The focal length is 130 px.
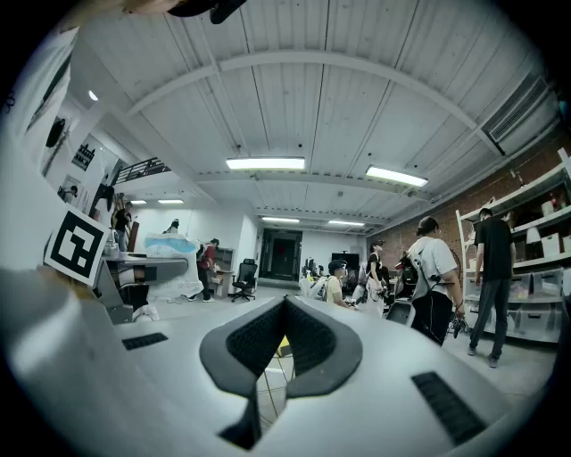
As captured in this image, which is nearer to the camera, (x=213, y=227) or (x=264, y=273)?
(x=213, y=227)

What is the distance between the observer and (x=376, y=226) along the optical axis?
4.66 meters

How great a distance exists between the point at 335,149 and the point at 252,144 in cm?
133.6

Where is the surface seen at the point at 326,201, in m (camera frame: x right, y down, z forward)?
(1.121, -0.762, 3.651)

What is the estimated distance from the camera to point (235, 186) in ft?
10.94

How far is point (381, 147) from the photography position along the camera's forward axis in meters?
1.66

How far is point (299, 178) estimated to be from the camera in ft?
8.47

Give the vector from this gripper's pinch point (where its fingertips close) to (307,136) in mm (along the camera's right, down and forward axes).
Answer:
(321, -1417, 1645)

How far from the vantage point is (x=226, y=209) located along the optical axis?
12.807 feet

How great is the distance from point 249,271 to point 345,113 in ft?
12.73

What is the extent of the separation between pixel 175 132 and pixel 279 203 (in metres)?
3.19

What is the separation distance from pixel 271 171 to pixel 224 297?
3.22m

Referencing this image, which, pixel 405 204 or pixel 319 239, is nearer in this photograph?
pixel 405 204

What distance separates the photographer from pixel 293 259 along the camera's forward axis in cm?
519.9

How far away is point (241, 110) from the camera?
1.39 meters

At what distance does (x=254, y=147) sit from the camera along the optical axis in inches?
80.79

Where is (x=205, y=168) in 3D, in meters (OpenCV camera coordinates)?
(-1.794, -1.345, 2.605)

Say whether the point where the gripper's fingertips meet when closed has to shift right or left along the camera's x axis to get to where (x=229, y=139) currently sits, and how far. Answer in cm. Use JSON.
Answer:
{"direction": "left", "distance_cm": 91.3}

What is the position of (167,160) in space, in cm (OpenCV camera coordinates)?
(-229.9, -132.3, 193.9)

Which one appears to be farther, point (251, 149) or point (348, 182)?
point (348, 182)

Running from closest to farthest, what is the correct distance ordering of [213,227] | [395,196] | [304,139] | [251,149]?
[304,139] < [251,149] < [395,196] < [213,227]

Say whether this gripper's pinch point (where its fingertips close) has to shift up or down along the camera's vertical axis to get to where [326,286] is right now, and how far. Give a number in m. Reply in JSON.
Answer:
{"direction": "down", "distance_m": 0.710}

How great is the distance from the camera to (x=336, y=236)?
16.802ft

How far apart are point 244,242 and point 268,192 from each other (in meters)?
1.65

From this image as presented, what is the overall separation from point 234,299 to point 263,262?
89.48 inches

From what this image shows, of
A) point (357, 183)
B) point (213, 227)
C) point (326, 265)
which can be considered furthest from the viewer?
point (326, 265)

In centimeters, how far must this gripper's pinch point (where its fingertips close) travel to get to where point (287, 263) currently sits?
524.6
